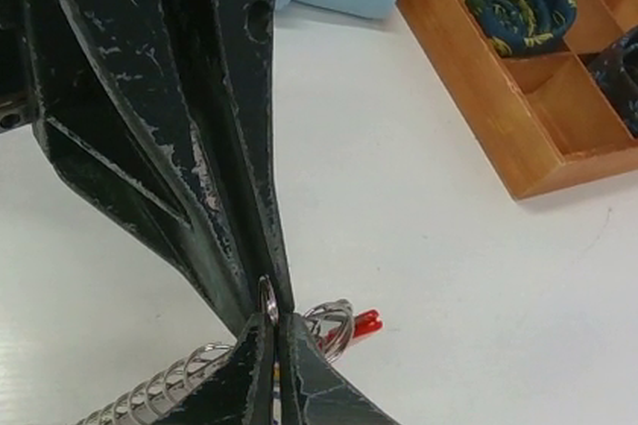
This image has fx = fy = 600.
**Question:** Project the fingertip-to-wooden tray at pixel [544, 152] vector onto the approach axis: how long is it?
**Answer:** 0.221 meters or so.

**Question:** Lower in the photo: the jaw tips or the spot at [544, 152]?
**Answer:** The jaw tips are lower in the photo.

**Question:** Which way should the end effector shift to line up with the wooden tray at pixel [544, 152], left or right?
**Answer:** It's right for the wooden tray at pixel [544, 152].

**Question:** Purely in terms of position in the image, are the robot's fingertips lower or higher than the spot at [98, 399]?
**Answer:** The robot's fingertips are higher in the image.

